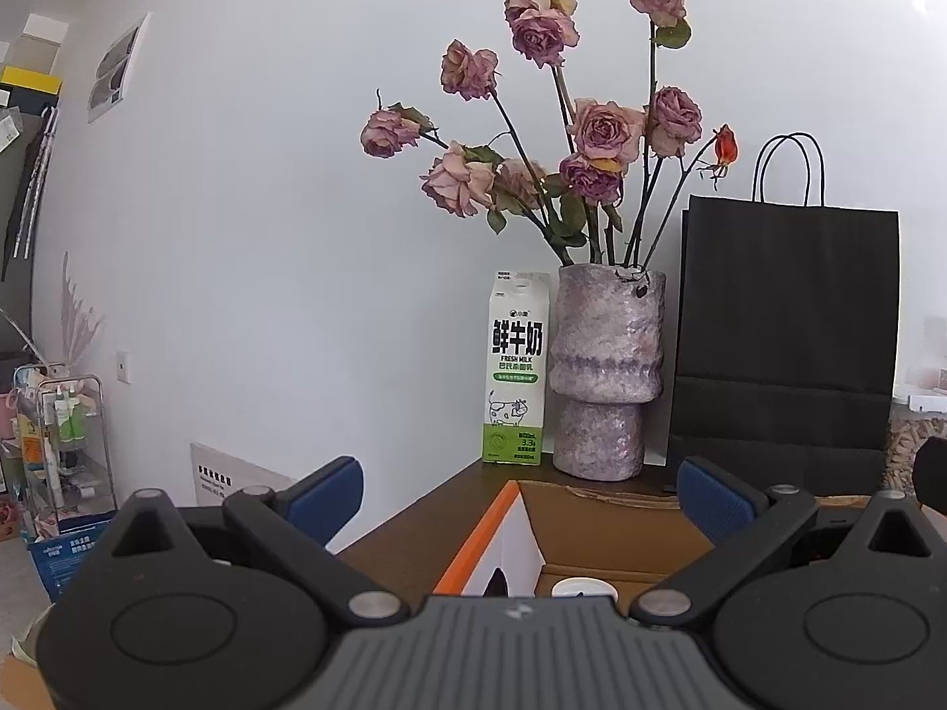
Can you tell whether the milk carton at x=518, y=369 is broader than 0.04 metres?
Yes
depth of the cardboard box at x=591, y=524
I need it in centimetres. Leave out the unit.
32.2
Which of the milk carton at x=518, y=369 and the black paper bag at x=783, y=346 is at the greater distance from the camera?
milk carton
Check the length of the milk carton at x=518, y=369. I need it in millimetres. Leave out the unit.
231
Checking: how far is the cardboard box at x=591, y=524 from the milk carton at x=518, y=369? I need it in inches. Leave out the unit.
11.1
